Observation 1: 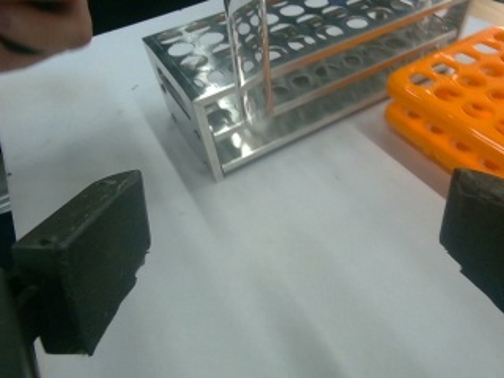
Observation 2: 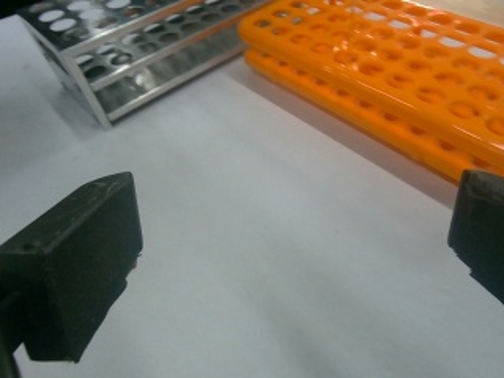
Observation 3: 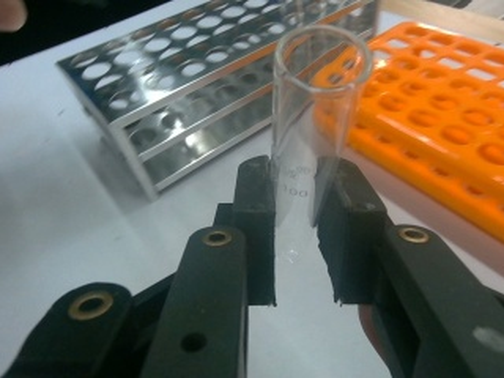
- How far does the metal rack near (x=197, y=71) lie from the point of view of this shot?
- 22.3cm.
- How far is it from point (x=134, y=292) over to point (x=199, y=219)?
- 6.0cm.
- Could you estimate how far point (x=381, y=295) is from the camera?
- 7.5cm.
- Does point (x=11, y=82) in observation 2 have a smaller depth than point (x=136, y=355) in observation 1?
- No.
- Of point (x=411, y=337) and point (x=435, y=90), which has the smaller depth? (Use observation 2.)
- Point (x=411, y=337).
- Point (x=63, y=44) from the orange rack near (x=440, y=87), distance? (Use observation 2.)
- 25.9cm.
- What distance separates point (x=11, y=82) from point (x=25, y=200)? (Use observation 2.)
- 18.1cm.
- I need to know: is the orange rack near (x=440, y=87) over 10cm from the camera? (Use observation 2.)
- Yes.
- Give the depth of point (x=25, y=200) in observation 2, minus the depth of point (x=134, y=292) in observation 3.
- 4.9cm.
